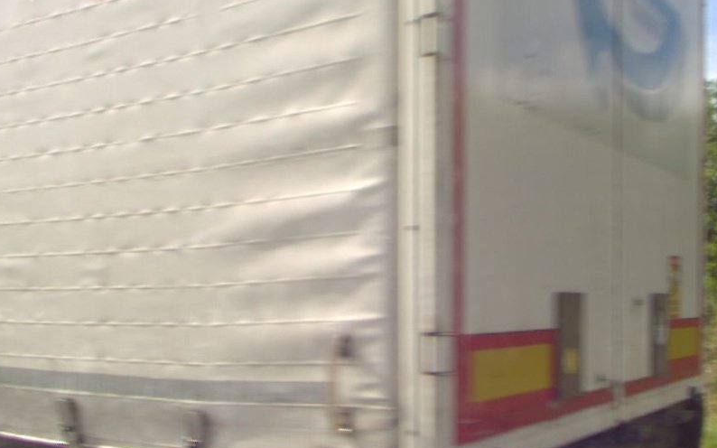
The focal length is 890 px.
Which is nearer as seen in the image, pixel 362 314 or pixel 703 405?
pixel 362 314

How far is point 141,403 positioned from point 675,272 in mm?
1769

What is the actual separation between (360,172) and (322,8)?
406mm

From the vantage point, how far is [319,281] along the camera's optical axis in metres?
2.17

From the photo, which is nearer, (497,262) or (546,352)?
(497,262)

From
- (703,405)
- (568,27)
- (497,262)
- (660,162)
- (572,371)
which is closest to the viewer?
(497,262)

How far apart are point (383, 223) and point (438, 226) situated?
0.15 meters

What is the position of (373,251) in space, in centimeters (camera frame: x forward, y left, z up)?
(211, -4, -6)

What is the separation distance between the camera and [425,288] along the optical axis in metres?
2.00

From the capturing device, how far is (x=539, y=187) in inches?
78.0

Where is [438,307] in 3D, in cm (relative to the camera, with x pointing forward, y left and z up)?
(200, -18, -18)

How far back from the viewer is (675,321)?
2916 mm

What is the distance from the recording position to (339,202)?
216cm

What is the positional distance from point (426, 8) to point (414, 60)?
0.11 metres

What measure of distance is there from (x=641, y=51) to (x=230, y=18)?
1.20m

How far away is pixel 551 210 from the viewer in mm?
2010

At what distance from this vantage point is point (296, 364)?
218 cm

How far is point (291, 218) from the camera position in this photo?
2.23 meters

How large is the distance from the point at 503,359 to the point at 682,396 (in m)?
1.46

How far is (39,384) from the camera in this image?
264 cm

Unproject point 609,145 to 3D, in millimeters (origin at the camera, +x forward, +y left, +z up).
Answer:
(2403, -679, 202)

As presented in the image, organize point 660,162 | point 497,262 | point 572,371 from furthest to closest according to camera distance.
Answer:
1. point 660,162
2. point 572,371
3. point 497,262

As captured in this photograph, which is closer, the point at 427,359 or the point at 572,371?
the point at 427,359
